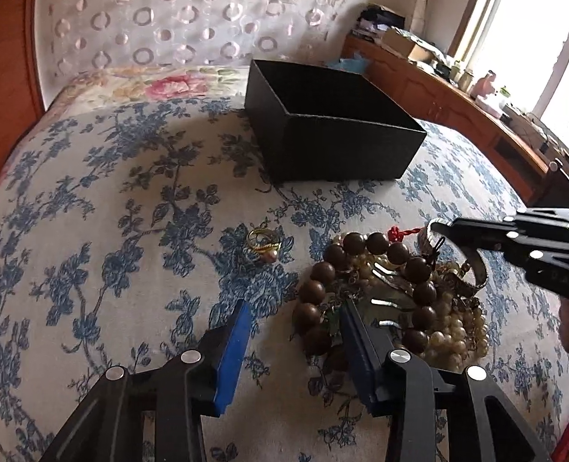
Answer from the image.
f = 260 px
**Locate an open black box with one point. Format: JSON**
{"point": [331, 137]}

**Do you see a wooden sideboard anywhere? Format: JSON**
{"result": true}

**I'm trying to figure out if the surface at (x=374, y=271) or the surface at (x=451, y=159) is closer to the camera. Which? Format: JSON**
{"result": "surface at (x=374, y=271)"}

